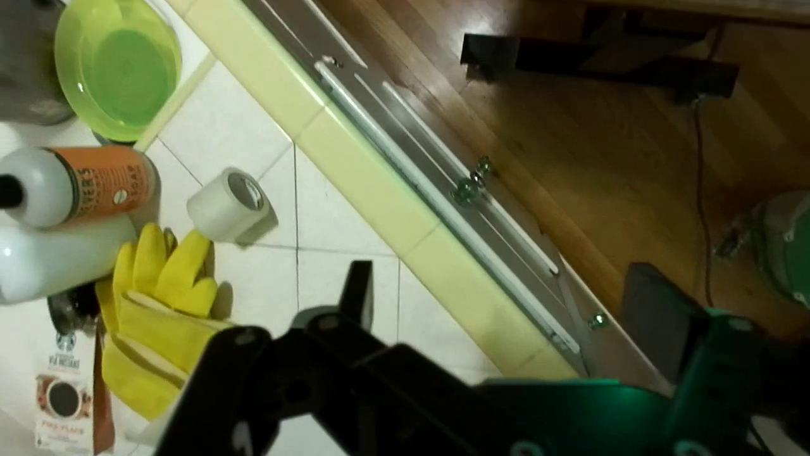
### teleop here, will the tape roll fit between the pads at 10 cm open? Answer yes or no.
yes

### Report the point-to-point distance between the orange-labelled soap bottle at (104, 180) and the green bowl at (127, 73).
approx. 26.5 cm

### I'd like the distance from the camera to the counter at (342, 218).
approx. 46.4 cm

